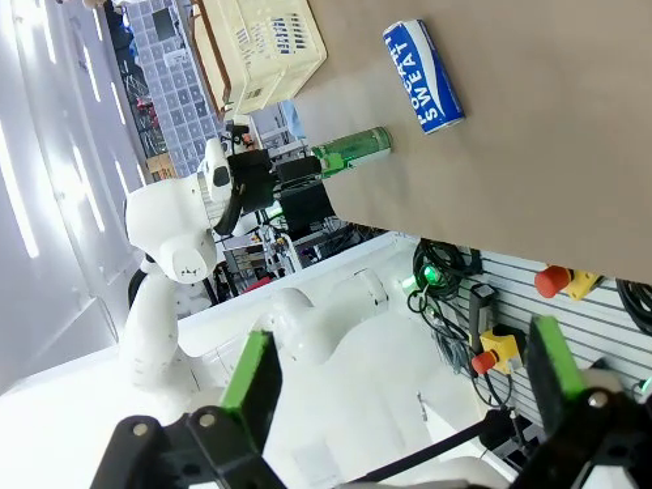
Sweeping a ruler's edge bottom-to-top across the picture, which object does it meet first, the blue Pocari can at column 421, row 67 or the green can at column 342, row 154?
The green can
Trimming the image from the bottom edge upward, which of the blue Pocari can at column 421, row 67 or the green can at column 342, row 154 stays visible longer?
The blue Pocari can
